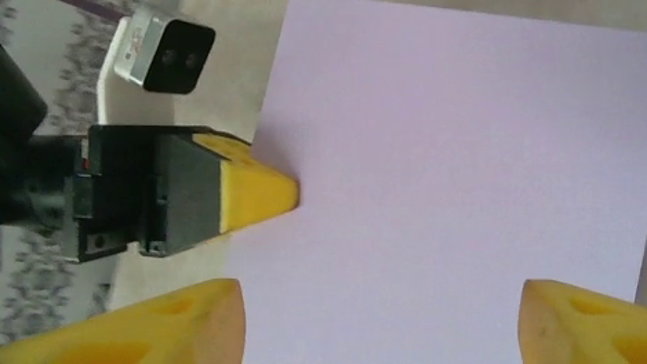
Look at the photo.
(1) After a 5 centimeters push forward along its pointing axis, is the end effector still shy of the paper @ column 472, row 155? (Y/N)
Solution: Y
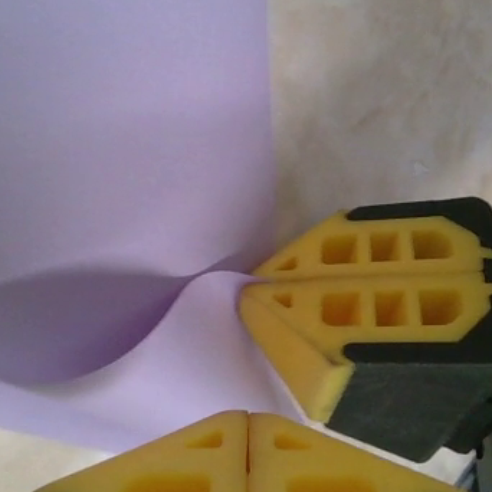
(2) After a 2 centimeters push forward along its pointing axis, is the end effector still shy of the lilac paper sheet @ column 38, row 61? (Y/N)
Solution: Y
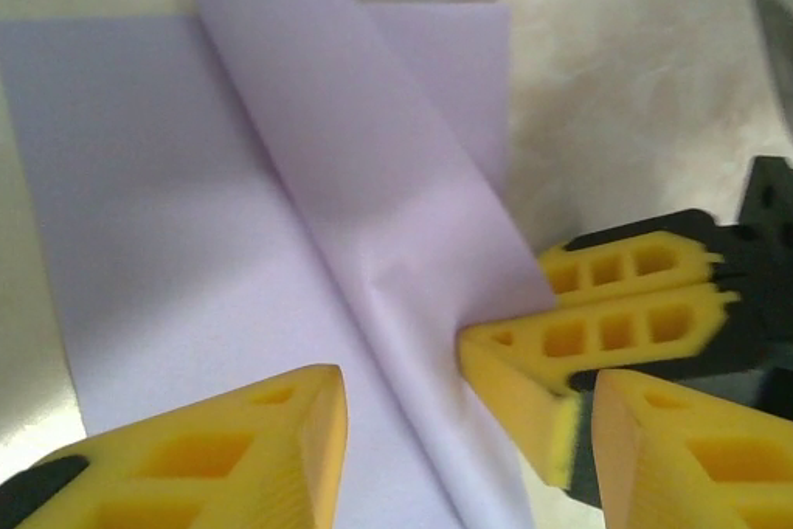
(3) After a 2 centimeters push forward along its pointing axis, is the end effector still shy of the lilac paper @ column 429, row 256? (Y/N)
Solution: Y
